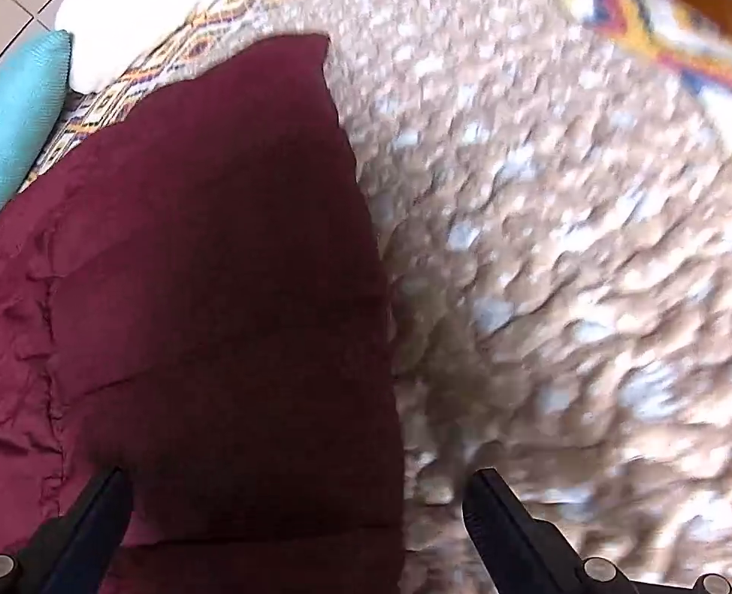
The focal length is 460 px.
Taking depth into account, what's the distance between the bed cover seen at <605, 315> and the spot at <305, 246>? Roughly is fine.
10 cm
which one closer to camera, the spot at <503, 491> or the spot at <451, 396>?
the spot at <503, 491>
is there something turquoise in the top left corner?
yes, there's a turquoise thing that looks like a cushion there.
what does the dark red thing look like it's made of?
it looks like it's made of soft, padded fabric.
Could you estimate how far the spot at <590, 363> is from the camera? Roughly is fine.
12 cm
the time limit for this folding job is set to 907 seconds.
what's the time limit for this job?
907 seconds
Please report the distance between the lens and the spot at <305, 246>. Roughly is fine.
15 cm
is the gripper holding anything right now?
no, its fingers are open and don't seem to be holding anything.
